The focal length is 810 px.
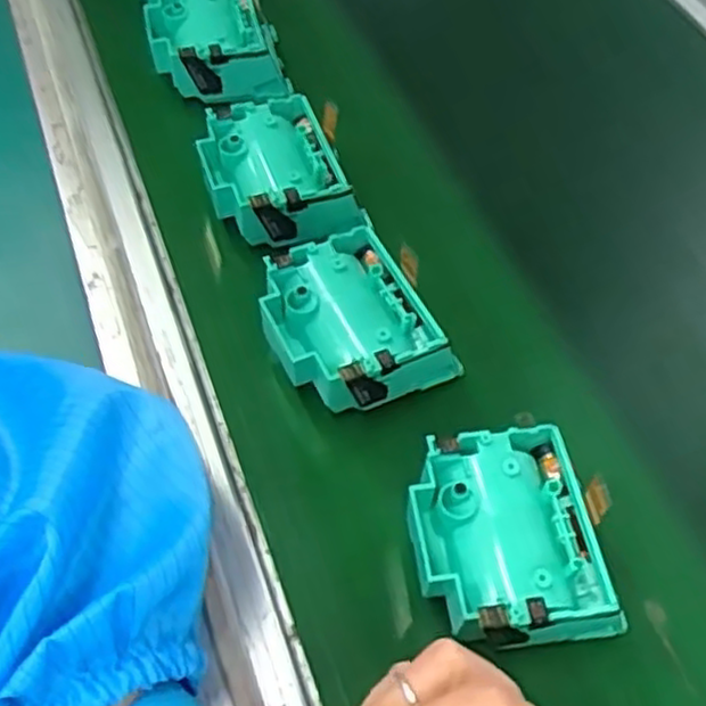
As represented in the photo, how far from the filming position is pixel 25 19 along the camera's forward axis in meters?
0.544

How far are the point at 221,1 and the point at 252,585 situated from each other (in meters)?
0.358

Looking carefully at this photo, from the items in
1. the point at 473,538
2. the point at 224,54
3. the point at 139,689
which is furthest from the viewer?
the point at 224,54

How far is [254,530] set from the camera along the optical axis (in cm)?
33.4

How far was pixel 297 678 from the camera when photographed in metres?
0.305

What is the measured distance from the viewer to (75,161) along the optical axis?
1.519 ft

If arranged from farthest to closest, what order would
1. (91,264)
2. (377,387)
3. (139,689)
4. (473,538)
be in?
(91,264), (377,387), (473,538), (139,689)

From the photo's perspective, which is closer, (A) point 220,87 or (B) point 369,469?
(B) point 369,469

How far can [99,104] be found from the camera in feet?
1.656

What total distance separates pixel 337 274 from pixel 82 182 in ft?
0.570

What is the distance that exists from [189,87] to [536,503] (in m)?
0.326

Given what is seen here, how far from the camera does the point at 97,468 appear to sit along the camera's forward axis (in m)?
0.281

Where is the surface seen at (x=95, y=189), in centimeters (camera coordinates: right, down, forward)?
(-14.3, -9.1, 44.6)

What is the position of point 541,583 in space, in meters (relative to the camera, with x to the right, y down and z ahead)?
(0.066, 0.080, 0.286)

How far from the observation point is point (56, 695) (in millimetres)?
239

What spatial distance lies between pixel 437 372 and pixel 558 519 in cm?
9.1

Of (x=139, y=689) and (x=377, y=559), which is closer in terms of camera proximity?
(x=139, y=689)

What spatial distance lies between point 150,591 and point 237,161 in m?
0.238

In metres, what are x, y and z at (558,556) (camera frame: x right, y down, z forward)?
(0.075, 0.074, 0.299)

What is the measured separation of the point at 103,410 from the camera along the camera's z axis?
294mm

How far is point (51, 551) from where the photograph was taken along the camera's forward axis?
243 millimetres

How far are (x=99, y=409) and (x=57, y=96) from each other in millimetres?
273
